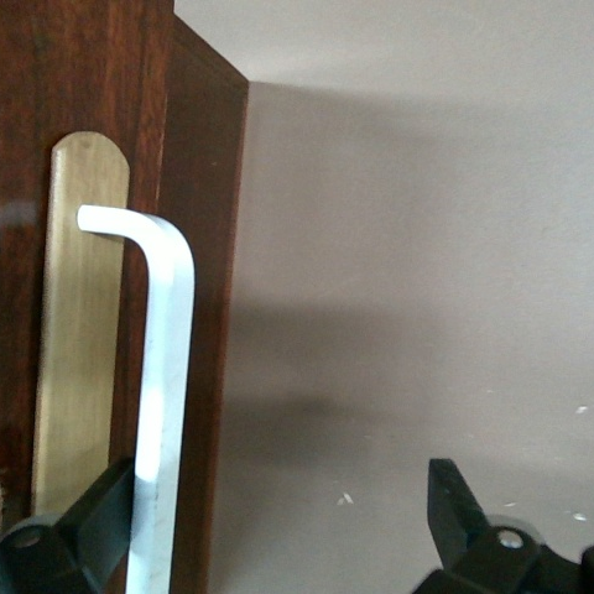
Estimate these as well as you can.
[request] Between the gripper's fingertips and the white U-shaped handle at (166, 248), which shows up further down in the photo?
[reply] the gripper's fingertips
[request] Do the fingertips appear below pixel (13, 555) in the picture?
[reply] no
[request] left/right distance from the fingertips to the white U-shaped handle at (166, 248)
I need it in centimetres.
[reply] 3.0 to the left
